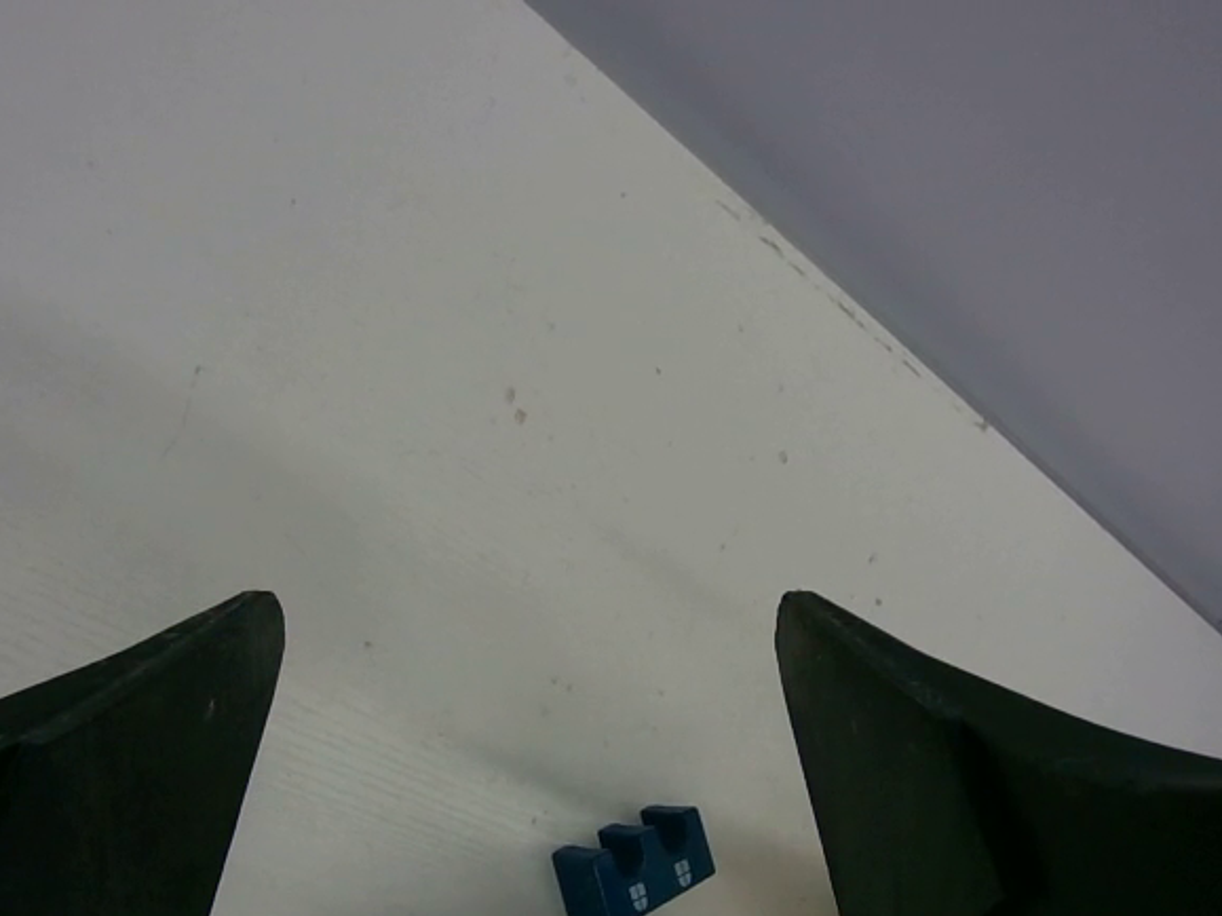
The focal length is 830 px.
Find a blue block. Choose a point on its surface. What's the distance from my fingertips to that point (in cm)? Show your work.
Where the fingertips would meet: pixel (520, 648), depth: about 14.8 cm
Blue block: pixel (611, 885), depth: about 31.6 cm
Ahead = object depth - fingertip depth = 31.6 - 14.8 = 16.8 cm
Right of the fingertips: about 2.5 cm
Down from the fingertips: about 11.9 cm
Distance = sqrt(ahead^2 + right^2 + down^2) = sqrt(16.8^2 + 2.5^2 + 11.9^2) = 20.7 cm
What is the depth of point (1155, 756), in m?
0.07
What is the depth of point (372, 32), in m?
0.40
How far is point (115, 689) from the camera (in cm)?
9.7
